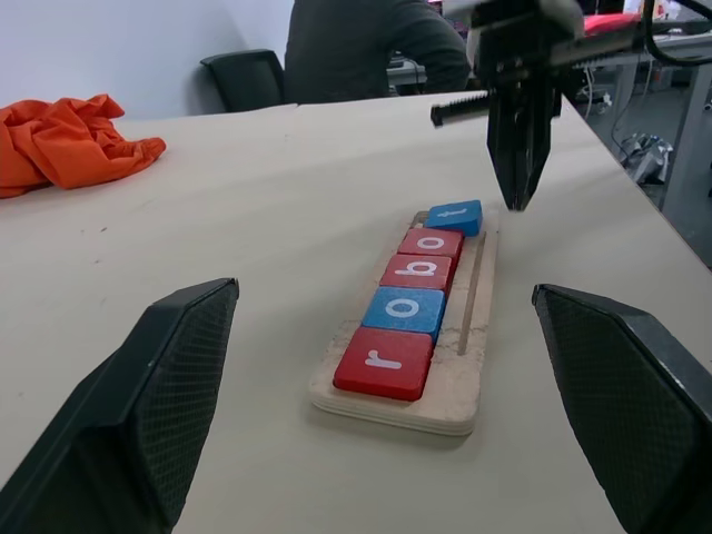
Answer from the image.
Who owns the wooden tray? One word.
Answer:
Unknown
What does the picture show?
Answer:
A robot gripper's view of a pale table with a wooden tray of red and blue letter tiles, an orange cloth, another robot arm, and a person in the background.
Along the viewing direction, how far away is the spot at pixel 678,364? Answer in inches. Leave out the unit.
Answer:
2.5
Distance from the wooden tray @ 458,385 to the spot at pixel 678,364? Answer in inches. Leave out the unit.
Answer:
3.7
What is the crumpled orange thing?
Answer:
A piece of cloth
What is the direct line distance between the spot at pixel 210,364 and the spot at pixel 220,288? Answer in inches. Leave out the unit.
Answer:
0.6
